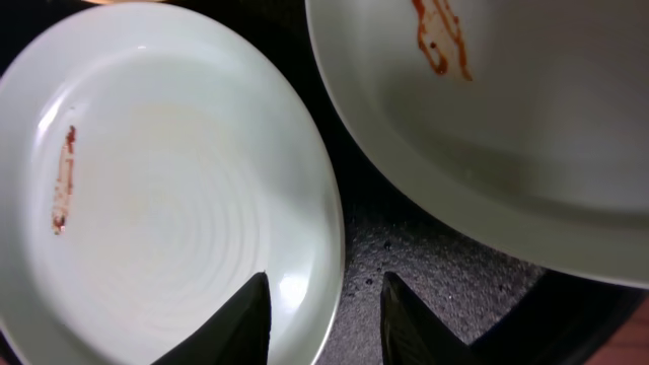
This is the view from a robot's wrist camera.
Input: Under 7 cm from the camera, the yellow plate at (527,121)? Answer yes or no.
Output: No.
Input: Estimate the distance from the camera to pixel (150,260). Give it in cm. Number only.
Output: 15.6
Input: What's the depth to pixel (151,258) (cm)? Number only.
Output: 15.6
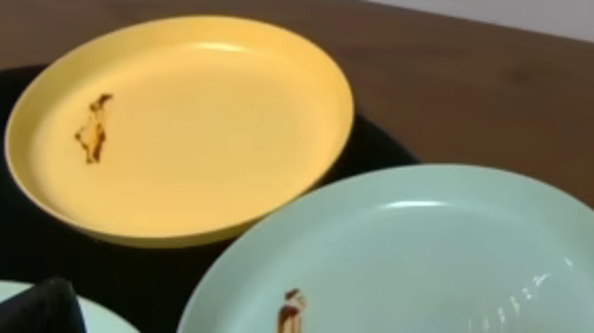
Input: Under 63 cm from the camera, the smudged mint plate at (410,319)? Answer yes or no.
Output: Yes.
Input: Estimate the distance from the camera to pixel (77,223). Give it in cm. Number only.
Output: 34.0
Input: What's the depth to pixel (317,261) (cm)? Number only.
Output: 31.9
